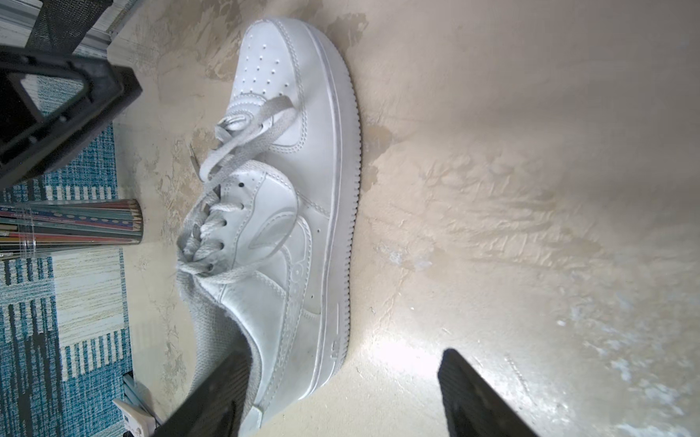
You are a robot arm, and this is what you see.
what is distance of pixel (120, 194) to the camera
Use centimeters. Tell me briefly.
In camera coordinates, pixel (120, 194) has a depth of 55.6 cm.
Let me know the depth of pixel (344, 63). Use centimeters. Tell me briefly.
The camera is separated from pixel (344, 63) by 20.2 cm.
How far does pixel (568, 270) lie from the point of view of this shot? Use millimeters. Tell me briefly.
The camera sees pixel (568, 270) at a depth of 142 mm.
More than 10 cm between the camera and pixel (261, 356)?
Yes
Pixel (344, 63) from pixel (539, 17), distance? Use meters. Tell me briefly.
Measured in 3D, the distance from pixel (344, 63) to pixel (539, 17) is 0.121 m.
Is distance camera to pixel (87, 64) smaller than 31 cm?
Yes
